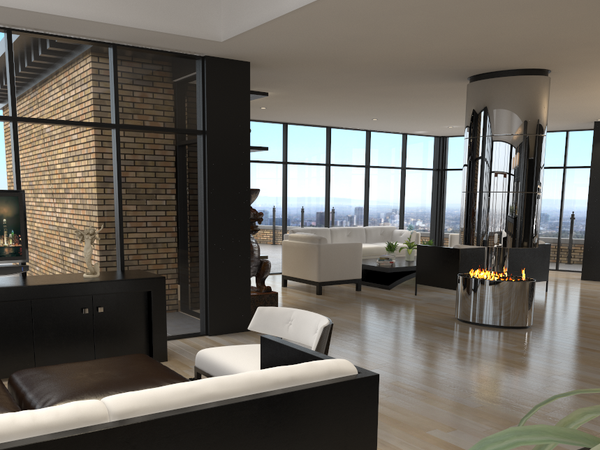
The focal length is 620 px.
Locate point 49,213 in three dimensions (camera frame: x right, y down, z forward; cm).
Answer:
(-218, -10, 539)

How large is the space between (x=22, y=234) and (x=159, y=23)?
2029mm

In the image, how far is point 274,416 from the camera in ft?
6.70

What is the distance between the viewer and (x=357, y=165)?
40.6 ft

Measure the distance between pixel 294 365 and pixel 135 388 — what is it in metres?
1.15

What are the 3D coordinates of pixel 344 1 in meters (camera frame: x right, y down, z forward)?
(0.30, -1.51, 4.41)

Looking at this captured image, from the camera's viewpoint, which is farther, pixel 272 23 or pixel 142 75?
pixel 142 75

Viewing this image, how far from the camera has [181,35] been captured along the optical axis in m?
5.36

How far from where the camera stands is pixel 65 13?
4.82 metres

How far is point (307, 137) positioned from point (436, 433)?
8.62m

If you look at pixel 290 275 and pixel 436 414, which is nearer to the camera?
pixel 436 414

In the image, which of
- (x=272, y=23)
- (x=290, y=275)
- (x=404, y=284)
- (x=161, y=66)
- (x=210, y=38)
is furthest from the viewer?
(x=404, y=284)

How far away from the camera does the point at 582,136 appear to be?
39.9 ft

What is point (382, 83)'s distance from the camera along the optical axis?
24.5 feet

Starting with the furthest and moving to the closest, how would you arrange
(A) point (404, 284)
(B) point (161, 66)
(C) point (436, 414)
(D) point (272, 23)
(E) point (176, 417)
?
(A) point (404, 284)
(B) point (161, 66)
(D) point (272, 23)
(C) point (436, 414)
(E) point (176, 417)

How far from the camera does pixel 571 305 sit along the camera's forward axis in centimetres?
826

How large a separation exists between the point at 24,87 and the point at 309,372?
13.8ft

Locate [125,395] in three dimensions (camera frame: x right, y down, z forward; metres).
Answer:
(-0.54, 0.53, 1.87)

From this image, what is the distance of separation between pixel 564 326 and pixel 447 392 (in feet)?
10.1

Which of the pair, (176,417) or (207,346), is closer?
(176,417)

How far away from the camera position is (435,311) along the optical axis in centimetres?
774

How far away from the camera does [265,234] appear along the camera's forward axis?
11293mm

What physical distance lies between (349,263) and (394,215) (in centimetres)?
408
